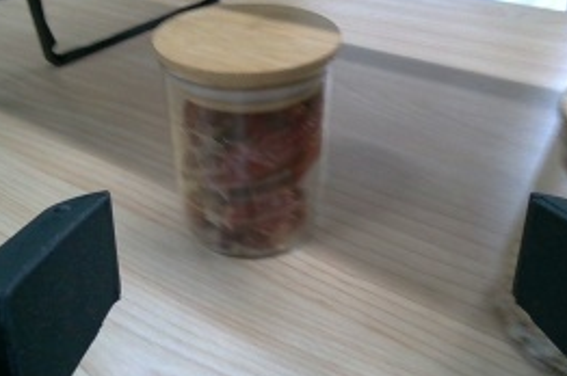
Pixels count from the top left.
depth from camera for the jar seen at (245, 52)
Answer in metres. The jar seen at (245, 52) lies at roughly 0.157 m from the camera.
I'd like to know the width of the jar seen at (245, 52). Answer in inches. A gripper closing on the jar seen at (245, 52) needs an opening of about 2.3 in.
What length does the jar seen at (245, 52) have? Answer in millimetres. The actual length of the jar seen at (245, 52) is close to 101 mm.
